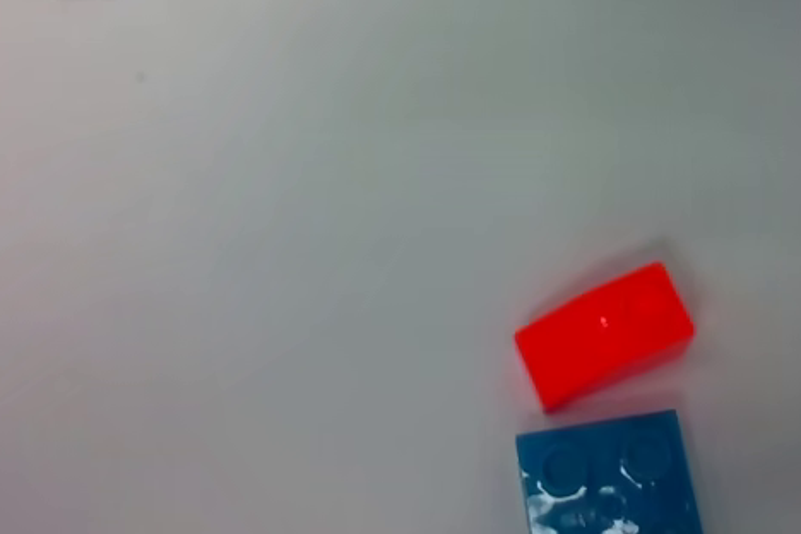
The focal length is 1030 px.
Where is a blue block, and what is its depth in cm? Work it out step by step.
Pixel: (615, 498)
Edge pixels: (527, 525), (694, 497)
Size in the image = √((694 − 527)² + (525 − 497)²) = 169 px
Physical size ≈ 3.0 cm
Distance from the camera = focal length × physical size ÷ size in the image = 1030 × 3.0 ÷ 169 = 18.3 cm
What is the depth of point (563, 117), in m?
0.222
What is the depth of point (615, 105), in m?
0.223
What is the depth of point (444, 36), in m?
0.229
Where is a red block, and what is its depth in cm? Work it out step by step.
Pixel: (606, 332)
Edge pixels: (526, 371), (683, 301)
Size in the image = √((683 − 526)² + (371 − 301)²) = 172 px
Physical size ≈ 3.2 cm
Distance from the camera = focal length × physical size ÷ size in the image = 1030 × 3.2 ÷ 172 = 19.2 cm
